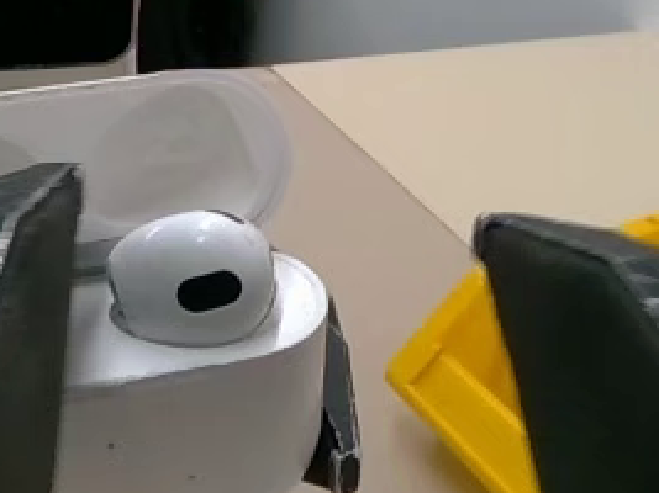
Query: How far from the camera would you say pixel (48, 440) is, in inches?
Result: about 3.1 inches
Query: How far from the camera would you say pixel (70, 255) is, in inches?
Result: about 3.6 inches
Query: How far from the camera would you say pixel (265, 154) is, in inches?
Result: about 6.5 inches
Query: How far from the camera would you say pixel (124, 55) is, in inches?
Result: about 7.2 inches
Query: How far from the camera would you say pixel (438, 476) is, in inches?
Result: about 16.3 inches
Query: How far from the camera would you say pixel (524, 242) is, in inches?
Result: about 3.8 inches
